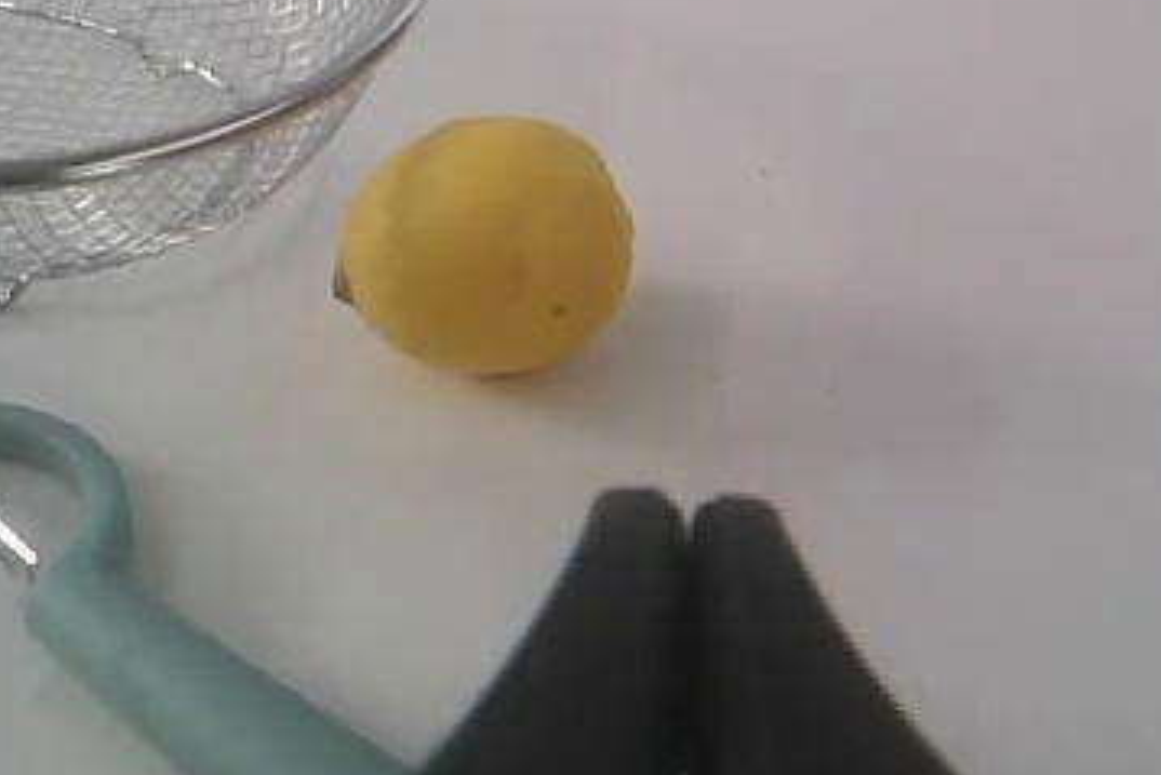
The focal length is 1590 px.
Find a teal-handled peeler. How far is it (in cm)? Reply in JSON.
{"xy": [137, 650], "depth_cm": 28.9}
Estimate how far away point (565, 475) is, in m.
0.348
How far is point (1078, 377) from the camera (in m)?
0.386
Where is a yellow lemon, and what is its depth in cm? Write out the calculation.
Location: (491, 241)
Endpoints: (342, 248), (634, 248)
Size in pixels = 634 - 342 = 292 px
Real size ~ 6.5 cm
Distance from the camera = focal length * real size / size in pixels = 1590 * 6.5 / 292 = 35.4 cm
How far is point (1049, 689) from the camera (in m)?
0.311
